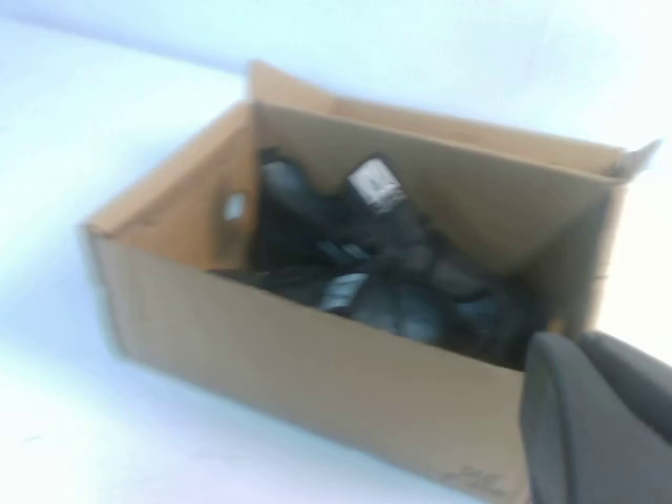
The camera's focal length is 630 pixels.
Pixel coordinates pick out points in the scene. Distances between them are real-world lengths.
The vector from the point at (x=338, y=102) to the point at (x=206, y=464) has a length of 46.7 cm.
The point at (x=360, y=78) lies at roughly 81.8 cm from the camera.
The point at (x=42, y=380) is more remote from the camera than the point at (x=492, y=399) by 15.2 cm.
The z-distance from the camera to the point at (x=206, y=464) is 41.4 cm.
Between the point at (x=341, y=130) and the point at (x=338, y=102), the one that lies farther from the camera is the point at (x=338, y=102).
In camera coordinates, the point at (x=206, y=166) has a depth of 51.9 cm.
The distance from the point at (x=360, y=78) to the point at (x=341, y=130) is 31.7 cm.
